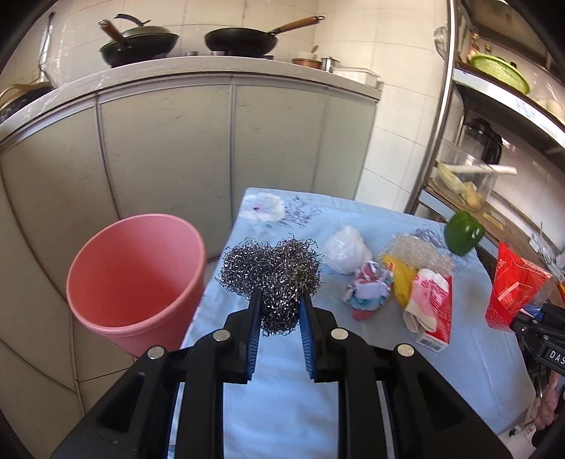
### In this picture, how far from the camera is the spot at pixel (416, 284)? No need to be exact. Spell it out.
twenty-three centimetres

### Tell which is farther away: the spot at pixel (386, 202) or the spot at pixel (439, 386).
the spot at pixel (386, 202)

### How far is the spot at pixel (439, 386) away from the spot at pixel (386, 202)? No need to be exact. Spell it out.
one hundred eighteen centimetres

